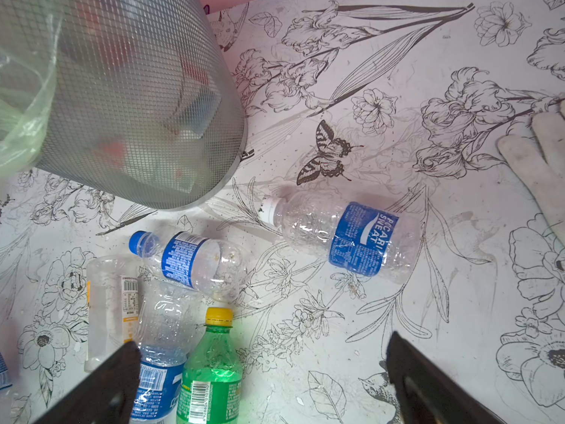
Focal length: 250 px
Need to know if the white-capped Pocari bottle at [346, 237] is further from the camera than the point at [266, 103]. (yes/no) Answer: no
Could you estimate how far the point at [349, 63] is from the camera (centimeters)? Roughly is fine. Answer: It's about 37 centimeters away.
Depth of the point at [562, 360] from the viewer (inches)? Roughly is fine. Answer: 10 inches or so.
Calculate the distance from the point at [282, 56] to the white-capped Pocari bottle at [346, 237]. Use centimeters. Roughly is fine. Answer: Straight line: 30 centimeters.
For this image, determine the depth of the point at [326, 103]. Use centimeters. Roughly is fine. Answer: It's roughly 36 centimeters from the lens.
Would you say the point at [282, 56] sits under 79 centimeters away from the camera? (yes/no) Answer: yes
